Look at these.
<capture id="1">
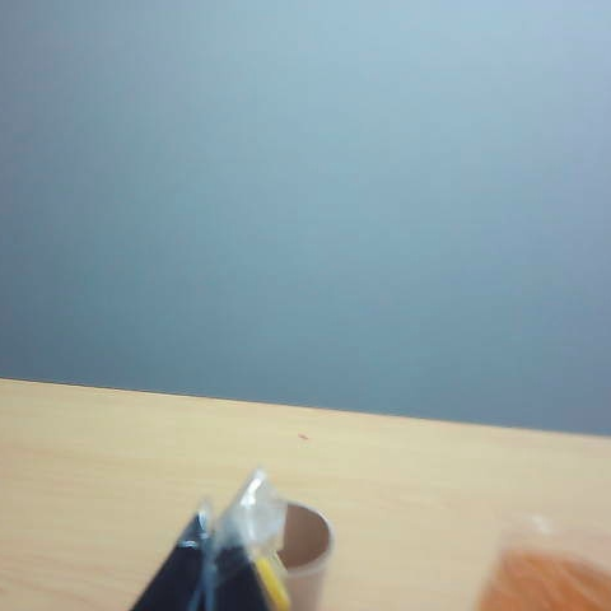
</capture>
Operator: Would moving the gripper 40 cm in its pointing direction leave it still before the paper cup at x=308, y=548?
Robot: No.
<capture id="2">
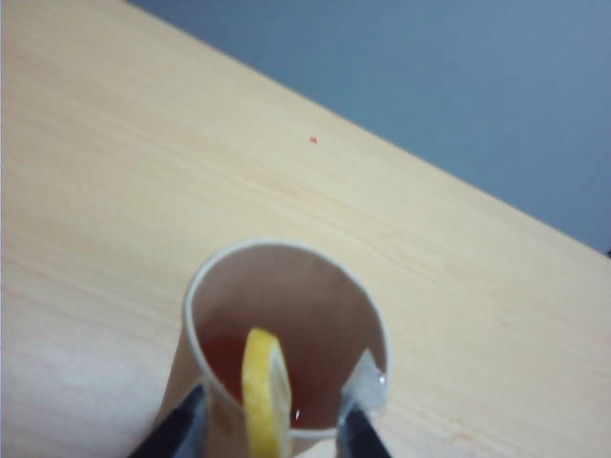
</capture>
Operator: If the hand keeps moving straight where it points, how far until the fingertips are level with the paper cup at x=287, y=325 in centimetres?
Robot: Around 8.3 cm forward.
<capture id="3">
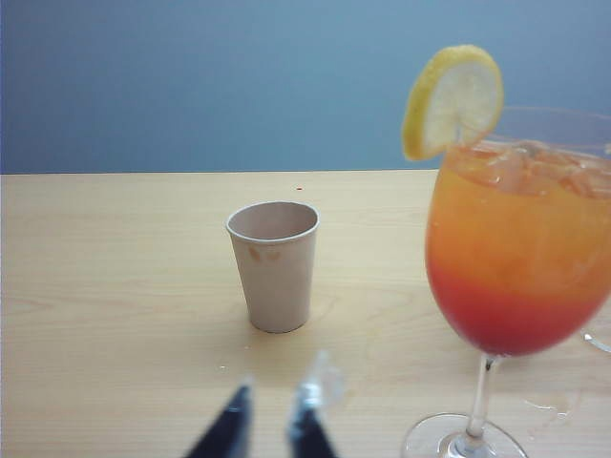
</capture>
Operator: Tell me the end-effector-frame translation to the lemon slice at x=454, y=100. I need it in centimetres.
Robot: That's 6.3 cm right, 4.1 cm up and 10.8 cm forward.
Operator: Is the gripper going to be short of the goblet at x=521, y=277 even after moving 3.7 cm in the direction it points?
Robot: Yes.
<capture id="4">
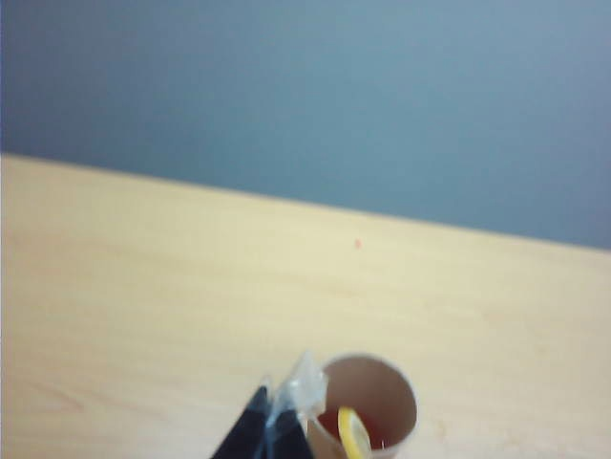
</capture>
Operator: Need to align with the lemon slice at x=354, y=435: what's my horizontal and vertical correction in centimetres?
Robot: 3.1 cm right and 13.8 cm down to line up with the lemon slice at x=354, y=435.
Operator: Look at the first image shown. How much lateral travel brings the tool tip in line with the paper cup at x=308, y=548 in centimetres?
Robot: I'd say 3.7 cm right.
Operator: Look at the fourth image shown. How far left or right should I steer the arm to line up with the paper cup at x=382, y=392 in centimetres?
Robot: Estimate: 5.8 cm right.
